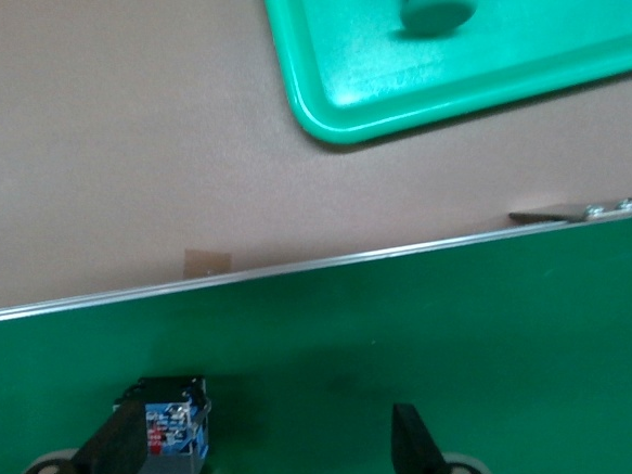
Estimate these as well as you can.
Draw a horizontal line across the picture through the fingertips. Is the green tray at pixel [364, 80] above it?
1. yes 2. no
1
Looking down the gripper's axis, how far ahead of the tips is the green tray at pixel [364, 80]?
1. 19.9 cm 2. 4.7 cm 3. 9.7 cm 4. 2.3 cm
3
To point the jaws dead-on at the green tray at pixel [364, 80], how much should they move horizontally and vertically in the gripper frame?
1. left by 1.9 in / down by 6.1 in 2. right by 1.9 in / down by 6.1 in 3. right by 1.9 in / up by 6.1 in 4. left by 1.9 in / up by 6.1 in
3
